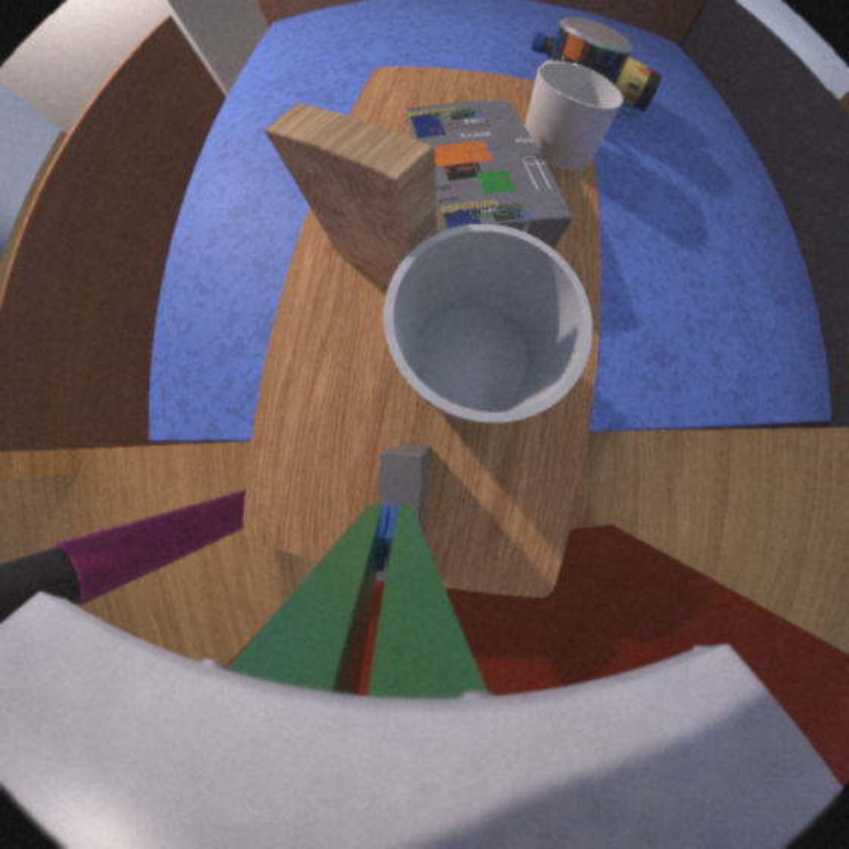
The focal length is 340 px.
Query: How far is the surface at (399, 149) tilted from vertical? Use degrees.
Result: 90
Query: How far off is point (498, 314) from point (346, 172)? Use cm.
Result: 15.4
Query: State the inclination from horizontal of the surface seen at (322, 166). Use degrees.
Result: 90
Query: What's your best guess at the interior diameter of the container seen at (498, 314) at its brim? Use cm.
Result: 8.8
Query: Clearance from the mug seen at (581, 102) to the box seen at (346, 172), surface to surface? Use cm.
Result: 17.2
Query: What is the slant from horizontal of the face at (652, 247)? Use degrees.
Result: 0
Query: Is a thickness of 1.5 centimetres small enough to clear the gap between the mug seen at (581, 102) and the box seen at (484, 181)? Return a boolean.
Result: True
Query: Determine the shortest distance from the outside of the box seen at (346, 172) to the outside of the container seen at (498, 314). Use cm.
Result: 0.8
